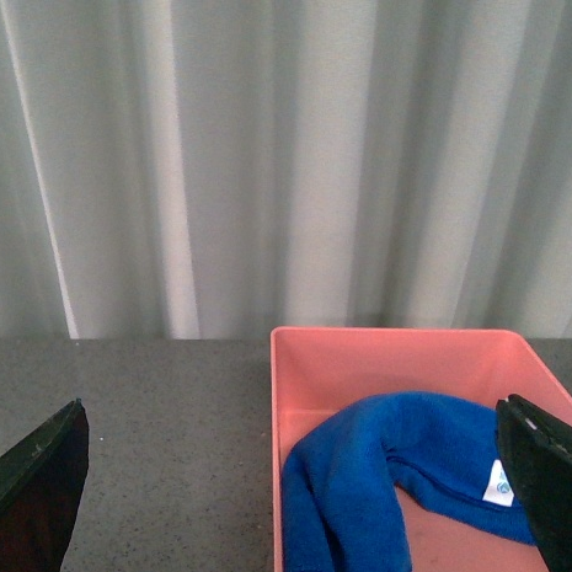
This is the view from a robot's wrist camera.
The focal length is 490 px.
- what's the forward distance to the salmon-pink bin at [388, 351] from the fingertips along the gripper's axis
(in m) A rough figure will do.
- approx. 0.33 m
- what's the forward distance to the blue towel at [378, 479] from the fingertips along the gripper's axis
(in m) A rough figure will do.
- approx. 0.17 m
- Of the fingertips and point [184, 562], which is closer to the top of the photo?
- the fingertips
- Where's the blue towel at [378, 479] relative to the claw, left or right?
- right
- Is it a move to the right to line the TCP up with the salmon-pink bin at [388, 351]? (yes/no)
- yes
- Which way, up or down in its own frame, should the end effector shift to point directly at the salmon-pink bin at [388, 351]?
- down
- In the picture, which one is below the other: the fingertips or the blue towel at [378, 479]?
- the blue towel at [378, 479]
